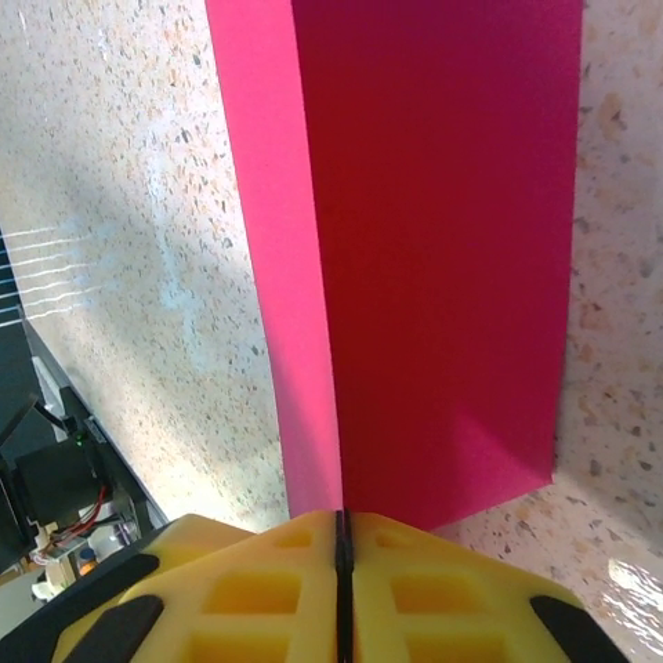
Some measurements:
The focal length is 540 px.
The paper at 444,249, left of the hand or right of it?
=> right
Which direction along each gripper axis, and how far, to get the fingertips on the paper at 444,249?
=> right by 0.5 inches / up by 1.9 inches / forward by 0.2 inches
